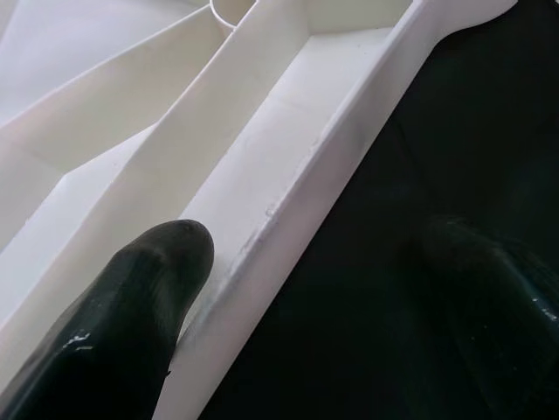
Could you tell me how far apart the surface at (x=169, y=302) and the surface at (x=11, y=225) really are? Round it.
0.17 m.

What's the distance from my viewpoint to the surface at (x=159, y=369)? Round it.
0.06 m.

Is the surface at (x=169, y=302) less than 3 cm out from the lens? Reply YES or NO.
NO.

